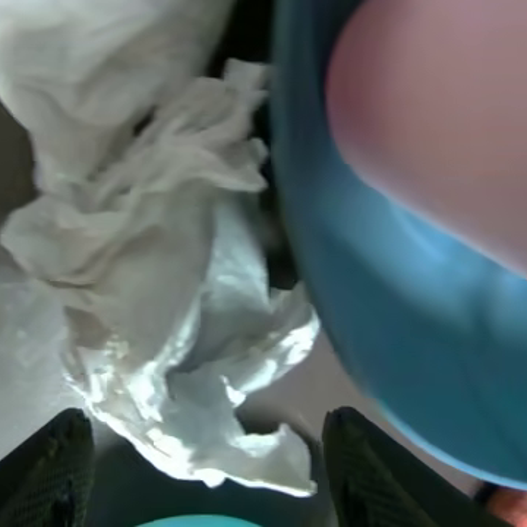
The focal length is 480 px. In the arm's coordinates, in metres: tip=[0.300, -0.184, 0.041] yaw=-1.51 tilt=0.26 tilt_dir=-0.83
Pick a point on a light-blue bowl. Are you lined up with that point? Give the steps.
Light-blue bowl: pixel (450, 334)
Spot straight below the gripper: (183, 380)
Gap right in the picture ≈ 0.087 m
Gap up in the picture ≈ -0.004 m
Picture right, in the arm's axes = (cos(yaw), sin(yaw)) = (cos(-1.51), sin(-1.51)) = (0.061, -0.998)
Picture up, in the arm's axes = (-sin(yaw), cos(yaw)) = (0.998, 0.061)
Move = gap right × picture right + gap up × picture up = 0.087 × (0.061, -0.998) + (-0.004) × (0.998, 0.061) = (0.001, -0.087) m
Target = tip + move = (0.300, -0.184) + (0.001, -0.087) = (0.301, -0.271) m
Distance to move = √(0.001² + (-0.087)²) = 0.087 m
Lined up (within 0.02 m)? 0.087 ≥ 0.02, so no
